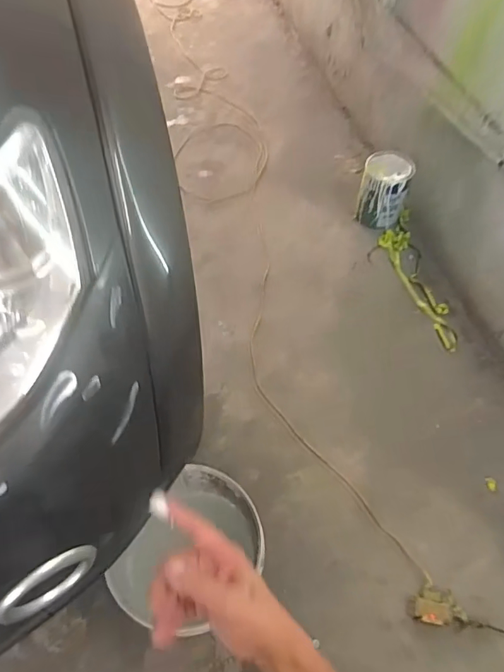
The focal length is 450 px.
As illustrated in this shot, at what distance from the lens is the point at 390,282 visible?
1.510 m

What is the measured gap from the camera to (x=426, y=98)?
142.7cm

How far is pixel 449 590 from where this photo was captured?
0.970 meters

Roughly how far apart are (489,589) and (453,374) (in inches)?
22.55

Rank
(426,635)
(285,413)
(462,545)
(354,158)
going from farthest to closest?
(354,158)
(285,413)
(462,545)
(426,635)

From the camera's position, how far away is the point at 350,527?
109.5 cm

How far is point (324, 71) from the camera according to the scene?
2041mm

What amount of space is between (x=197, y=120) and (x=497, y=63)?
3.990ft

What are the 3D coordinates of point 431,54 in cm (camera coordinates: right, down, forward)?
(50.2, -77.6, 136.4)

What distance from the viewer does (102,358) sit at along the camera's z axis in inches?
16.62

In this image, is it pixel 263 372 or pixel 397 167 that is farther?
pixel 397 167

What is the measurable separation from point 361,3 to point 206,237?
91.6 centimetres

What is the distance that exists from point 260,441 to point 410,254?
0.821 m

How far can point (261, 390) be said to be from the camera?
1.312 meters

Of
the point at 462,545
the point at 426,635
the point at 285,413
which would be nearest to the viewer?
the point at 426,635

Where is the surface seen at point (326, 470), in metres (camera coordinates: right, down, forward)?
(0.199, 0.368, 1.186)

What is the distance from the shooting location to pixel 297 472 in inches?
46.59

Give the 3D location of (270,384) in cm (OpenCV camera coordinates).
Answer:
(5.3, 14.9, 132.2)

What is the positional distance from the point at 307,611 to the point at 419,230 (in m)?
1.222

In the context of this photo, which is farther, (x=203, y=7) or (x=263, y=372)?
(x=203, y=7)

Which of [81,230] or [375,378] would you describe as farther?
[375,378]

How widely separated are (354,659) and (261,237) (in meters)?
1.301

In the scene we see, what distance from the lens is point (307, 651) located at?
0.364 m
